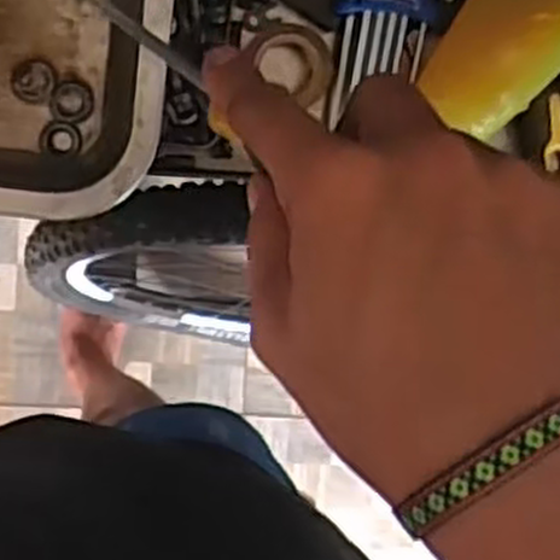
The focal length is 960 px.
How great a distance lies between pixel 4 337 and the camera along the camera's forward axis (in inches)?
52.92

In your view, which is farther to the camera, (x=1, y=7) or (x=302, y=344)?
(x=1, y=7)

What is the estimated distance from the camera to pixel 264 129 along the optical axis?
28.6cm

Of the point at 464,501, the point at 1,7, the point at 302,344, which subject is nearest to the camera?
the point at 464,501

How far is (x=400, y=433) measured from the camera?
0.246 metres

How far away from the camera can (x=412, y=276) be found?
0.247 m

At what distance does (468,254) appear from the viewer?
25.0cm

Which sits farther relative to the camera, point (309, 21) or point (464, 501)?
point (309, 21)

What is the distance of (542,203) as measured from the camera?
262 mm

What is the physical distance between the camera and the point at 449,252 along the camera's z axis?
24.9 cm

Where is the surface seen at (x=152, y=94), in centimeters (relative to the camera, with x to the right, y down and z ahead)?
(-5.4, -7.9, 40.3)

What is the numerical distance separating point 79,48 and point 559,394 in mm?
280

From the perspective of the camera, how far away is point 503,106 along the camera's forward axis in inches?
17.62

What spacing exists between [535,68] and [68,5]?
0.213 m

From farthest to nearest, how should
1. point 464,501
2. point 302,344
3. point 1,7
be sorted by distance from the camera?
point 1,7
point 302,344
point 464,501

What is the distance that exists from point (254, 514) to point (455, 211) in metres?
0.217

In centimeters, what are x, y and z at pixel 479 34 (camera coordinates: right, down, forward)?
(8.9, -11.2, 45.1)

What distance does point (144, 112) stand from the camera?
1.327ft

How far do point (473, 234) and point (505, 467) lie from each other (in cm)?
5.7

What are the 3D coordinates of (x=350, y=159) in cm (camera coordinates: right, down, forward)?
(1.8, -3.2, 25.8)

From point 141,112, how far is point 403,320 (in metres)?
0.200
